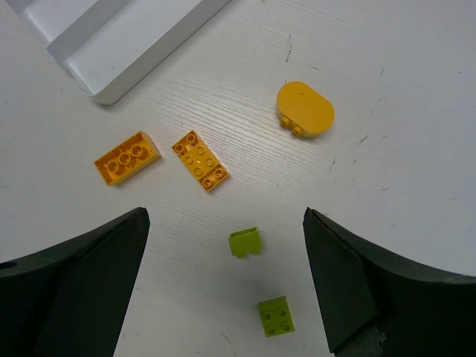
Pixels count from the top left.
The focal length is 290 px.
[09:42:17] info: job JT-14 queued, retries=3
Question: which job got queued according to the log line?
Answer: the job that got queued was JT-14.

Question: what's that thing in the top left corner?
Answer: a white tray or box

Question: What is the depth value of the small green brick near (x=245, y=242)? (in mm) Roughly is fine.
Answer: Maybe 298 mm.

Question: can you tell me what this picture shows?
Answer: a dark two-fingered gripper is over a pale, scuffed surface with a few orange and green toy bricks, a rounded orange piece and part of a white tray.

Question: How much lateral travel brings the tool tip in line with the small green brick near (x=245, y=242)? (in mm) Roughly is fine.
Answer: Roughly 13 mm right.

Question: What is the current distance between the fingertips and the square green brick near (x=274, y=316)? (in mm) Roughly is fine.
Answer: Roughly 206 mm.

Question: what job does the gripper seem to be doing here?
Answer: it looks like it's about to pick up toy bricks from the table.

